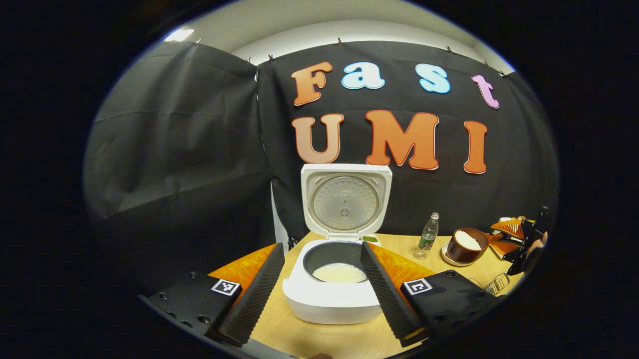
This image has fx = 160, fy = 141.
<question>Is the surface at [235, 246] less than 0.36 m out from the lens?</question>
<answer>No.</answer>
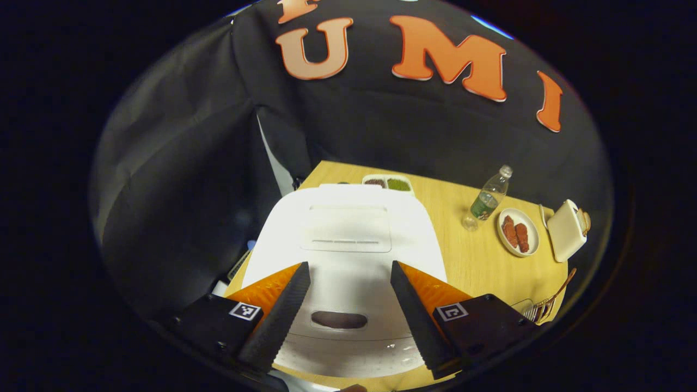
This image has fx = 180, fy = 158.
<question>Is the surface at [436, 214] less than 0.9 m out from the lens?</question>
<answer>Yes.</answer>
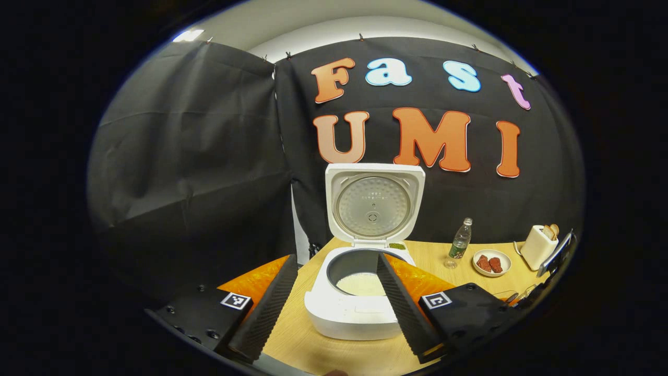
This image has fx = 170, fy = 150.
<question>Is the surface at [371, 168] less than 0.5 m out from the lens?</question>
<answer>Yes.</answer>
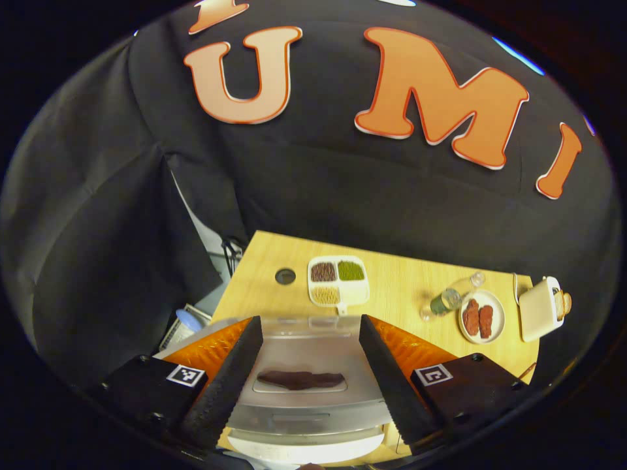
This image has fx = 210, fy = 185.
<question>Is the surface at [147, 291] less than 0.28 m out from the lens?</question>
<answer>No.</answer>
